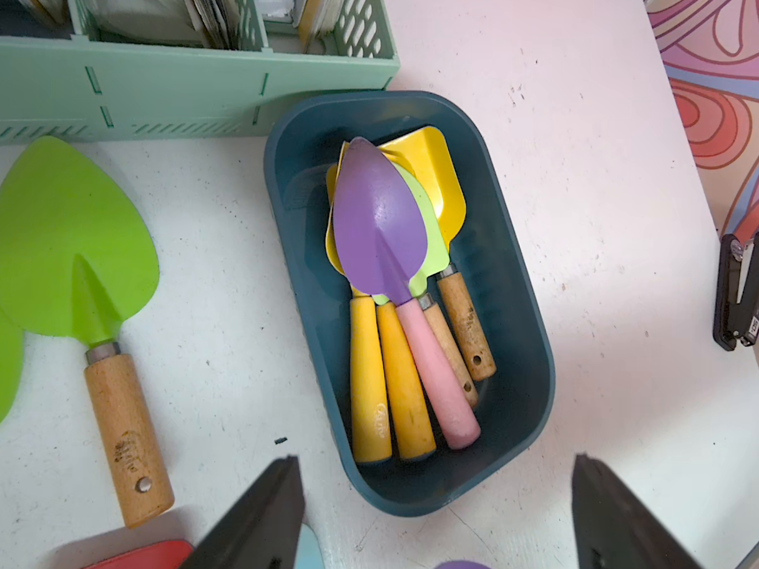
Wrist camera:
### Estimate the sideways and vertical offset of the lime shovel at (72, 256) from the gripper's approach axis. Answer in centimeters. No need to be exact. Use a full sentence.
Aligning the claw with the lime shovel at (72, 256) in gripper coordinates takes 20 cm to the left and 2 cm down.

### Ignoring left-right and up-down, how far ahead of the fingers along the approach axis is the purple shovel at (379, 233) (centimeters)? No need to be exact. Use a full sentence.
Only counting the approach direction, the purple shovel at (379, 233) is forward of the fingertip plane by 20 cm.

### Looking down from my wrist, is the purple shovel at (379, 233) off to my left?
yes

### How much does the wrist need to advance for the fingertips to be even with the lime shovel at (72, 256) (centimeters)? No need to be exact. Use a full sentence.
The lime shovel at (72, 256) lies ahead of the gripper tips, along the gripper axis, by 14 cm.

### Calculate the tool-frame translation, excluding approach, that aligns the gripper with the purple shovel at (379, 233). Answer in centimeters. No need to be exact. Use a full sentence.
The sideways and vertical offset from the gripper's axis to the purple shovel at (379, 233) is 4 cm to the left and 3 cm down.

